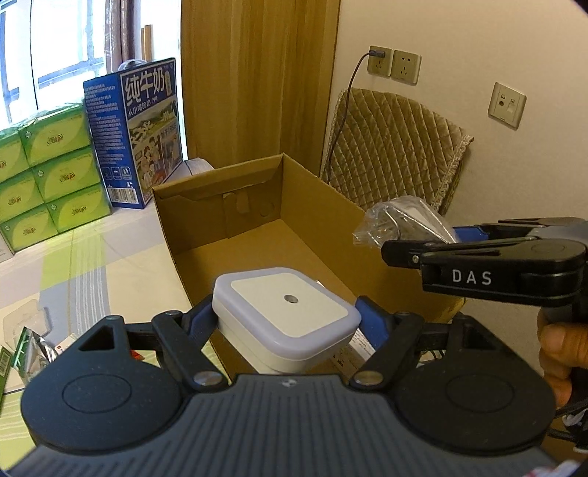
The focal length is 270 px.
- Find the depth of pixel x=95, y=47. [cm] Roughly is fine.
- 173 centimeters.
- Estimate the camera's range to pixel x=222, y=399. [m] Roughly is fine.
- 0.05 meters.
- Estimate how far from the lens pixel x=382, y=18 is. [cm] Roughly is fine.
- 56 centimeters.
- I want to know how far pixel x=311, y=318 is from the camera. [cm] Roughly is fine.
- 12 centimeters.
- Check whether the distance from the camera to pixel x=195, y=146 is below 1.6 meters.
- Yep.
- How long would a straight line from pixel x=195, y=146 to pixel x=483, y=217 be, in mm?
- 776 millimeters.
